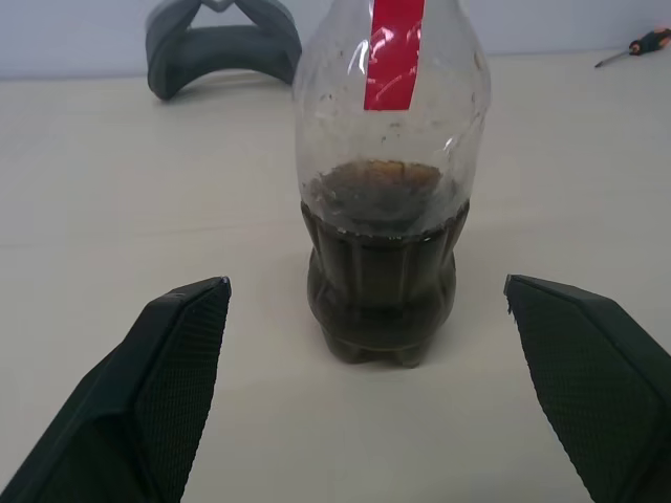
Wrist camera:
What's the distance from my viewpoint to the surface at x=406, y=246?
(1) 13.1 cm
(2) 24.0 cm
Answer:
1
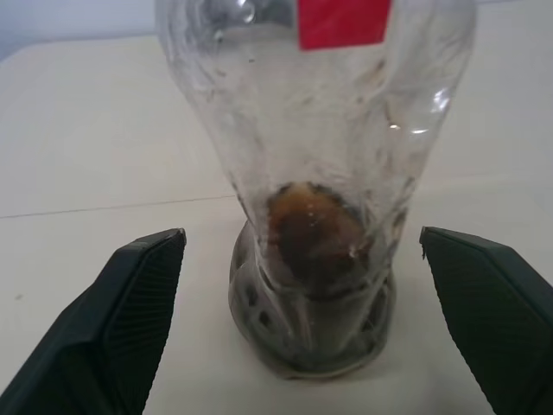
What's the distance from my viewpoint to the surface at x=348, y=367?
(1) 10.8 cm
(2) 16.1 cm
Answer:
1
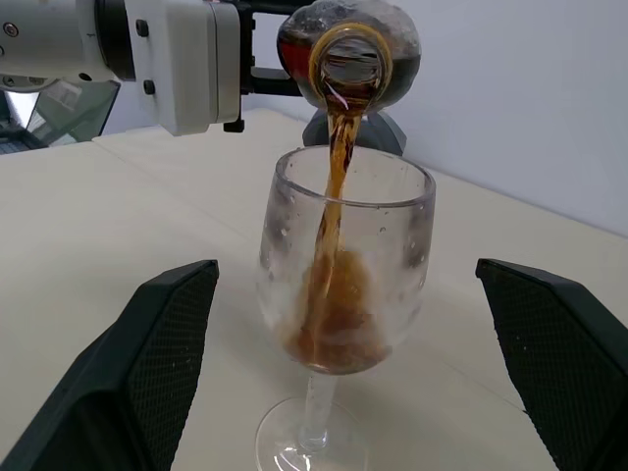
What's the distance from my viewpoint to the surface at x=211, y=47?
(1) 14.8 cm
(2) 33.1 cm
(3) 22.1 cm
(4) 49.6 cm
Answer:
1
